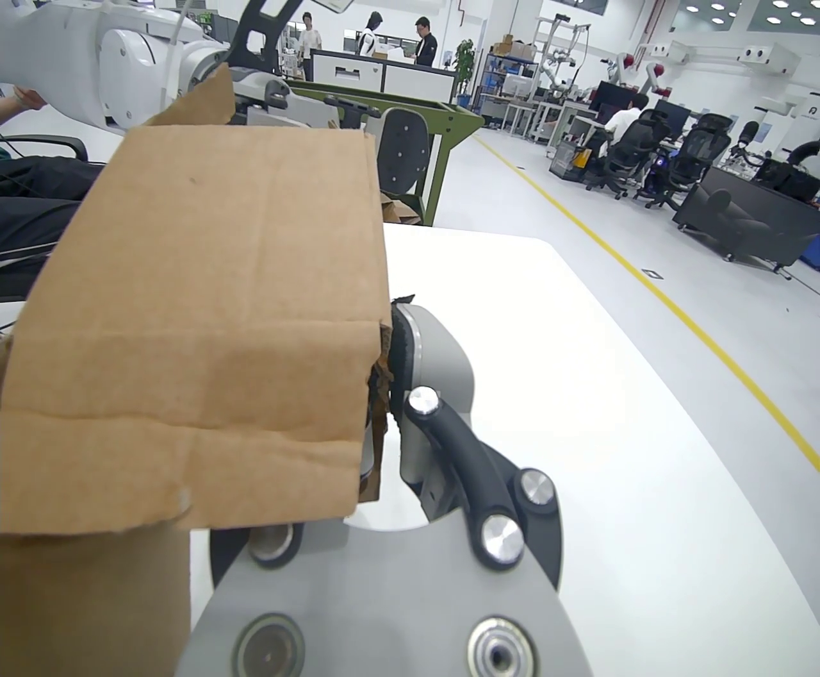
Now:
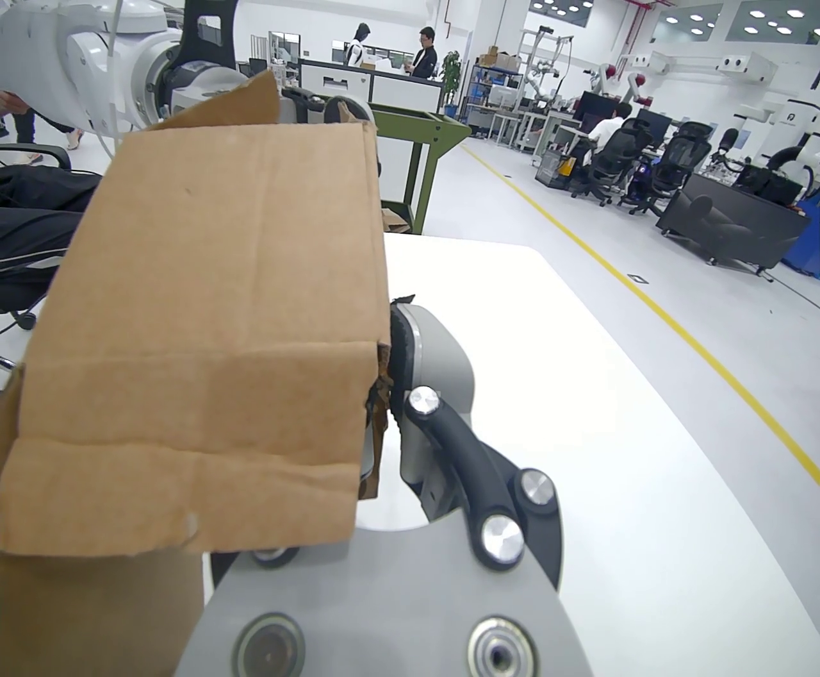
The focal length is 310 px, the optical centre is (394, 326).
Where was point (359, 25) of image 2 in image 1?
[371, 14]
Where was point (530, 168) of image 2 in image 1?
[544, 159]
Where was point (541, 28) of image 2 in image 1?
[557, 16]
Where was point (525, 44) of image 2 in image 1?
[541, 32]
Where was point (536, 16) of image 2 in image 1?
[552, 3]
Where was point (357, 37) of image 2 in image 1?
[370, 26]
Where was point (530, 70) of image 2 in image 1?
[545, 59]
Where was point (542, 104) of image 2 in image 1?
[557, 94]
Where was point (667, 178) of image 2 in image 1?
[685, 171]
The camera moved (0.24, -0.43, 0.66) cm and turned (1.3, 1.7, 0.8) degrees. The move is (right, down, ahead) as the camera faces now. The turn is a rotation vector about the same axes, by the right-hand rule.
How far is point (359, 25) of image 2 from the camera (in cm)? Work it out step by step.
Same point in image 1: (371, 14)
Lens distortion: too large to triangulate
Depth by eye ≈ 460.5 cm
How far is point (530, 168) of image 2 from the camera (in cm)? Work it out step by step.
Same point in image 1: (544, 159)
Lens distortion: small
With the camera's turn undone = (544, 159) rotated by (-1.3, -1.7, -0.8) degrees = (529, 168)
Shift in x = 529 - 530 = -1 px, too small to triangulate
Depth by eye ≈ 494.1 cm
